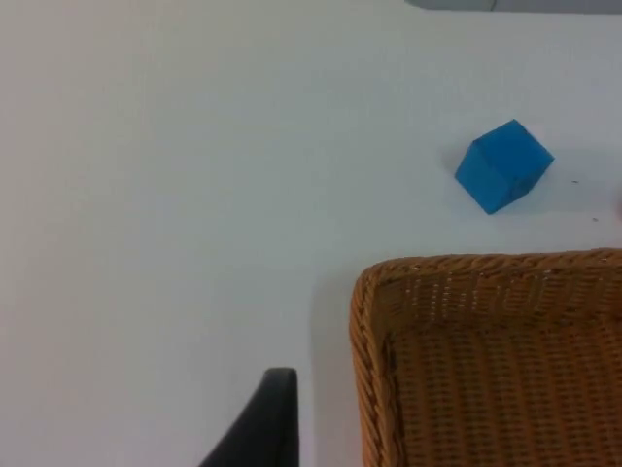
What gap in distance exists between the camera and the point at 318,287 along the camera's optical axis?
461 mm

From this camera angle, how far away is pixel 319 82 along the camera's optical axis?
0.574m

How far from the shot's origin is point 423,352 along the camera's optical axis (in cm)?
43.1

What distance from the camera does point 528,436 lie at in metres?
0.410

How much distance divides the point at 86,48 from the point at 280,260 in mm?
290

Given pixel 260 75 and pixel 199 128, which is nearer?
pixel 199 128

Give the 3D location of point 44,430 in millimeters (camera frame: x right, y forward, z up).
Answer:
(-175, 389, -120)

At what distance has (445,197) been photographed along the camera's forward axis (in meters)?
0.517

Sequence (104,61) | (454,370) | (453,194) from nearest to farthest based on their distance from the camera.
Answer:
(454,370) → (453,194) → (104,61)

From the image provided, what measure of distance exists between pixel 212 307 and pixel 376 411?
0.153m

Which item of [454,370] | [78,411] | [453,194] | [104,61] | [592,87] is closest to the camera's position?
[78,411]

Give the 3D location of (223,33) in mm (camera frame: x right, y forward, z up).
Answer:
(-91, 596, 209)

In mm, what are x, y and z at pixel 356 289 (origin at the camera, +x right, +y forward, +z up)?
(27, 396, -30)

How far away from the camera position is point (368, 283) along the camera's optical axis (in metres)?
0.396

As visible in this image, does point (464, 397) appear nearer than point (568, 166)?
Yes

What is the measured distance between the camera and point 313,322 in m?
0.445

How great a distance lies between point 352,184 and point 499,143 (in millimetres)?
125

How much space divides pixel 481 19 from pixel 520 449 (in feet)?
1.474

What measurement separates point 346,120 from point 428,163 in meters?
0.086

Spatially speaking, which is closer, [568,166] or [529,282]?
[529,282]

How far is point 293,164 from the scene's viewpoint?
0.520 meters

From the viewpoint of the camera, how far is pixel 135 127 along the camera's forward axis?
52.4 cm

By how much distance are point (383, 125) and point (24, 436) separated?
0.381 m
